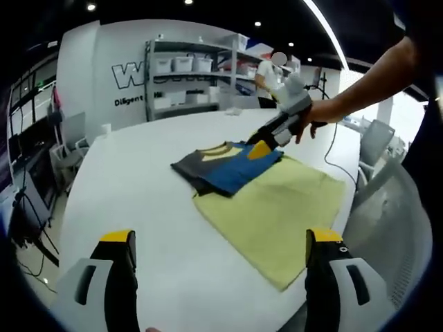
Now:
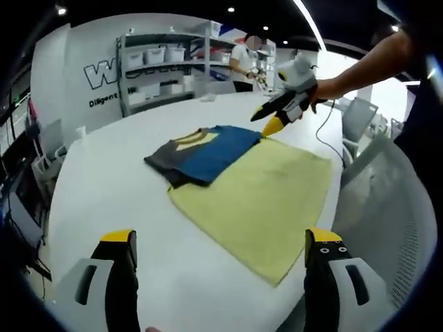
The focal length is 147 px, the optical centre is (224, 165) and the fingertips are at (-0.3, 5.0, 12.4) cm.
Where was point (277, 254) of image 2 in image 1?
[287, 262]
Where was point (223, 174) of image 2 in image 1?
[245, 187]
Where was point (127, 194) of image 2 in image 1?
[151, 195]
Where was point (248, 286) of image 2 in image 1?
[258, 288]
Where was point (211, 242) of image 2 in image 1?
[230, 248]
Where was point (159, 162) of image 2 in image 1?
[186, 170]
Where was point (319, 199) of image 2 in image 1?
[330, 217]
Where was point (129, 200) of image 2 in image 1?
[153, 201]
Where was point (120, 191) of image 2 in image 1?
[145, 192]
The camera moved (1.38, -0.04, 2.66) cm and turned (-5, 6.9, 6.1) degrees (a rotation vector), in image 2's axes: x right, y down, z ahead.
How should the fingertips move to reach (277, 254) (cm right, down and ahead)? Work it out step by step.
In image 1: (287, 262)
Lens distortion: too large to triangulate
Depth ≈ 16.3 cm
Right of the camera ≈ 7.1 cm
Down from the camera ≈ 12.0 cm
Offset = (right, down, depth) - fingertips = (7.1, 12.0, 16.3) - (-0.3, 5.0, 12.4) = (7.4, 7.0, 3.9) cm
Is that point where the fingertips would close? no
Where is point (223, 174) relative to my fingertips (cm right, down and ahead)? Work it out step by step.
In image 1: (245, 187)
Lens distortion: small
Without the rotation = (245, 187) rotated by (5, -6.9, -6.1) degrees = (229, 172)
Shift in x = 229 - 223 = 6 px, too small to triangulate
Depth ≈ 30.8 cm
Right of the camera = (x - centre x) * depth / focal length = (223 - 224) * 30.8 / 147 = -0.2 cm
Down from the camera = (y - centre y) * depth / focal length = (174 - 165) * 30.8 / 147 = 1.9 cm
Offset = (right, down, depth) - fingertips = (-0.2, 1.9, 30.8) - (-0.3, 5.0, 12.4) = (0.1, -3.1, 18.4) cm
Is that point where the fingertips would close? no
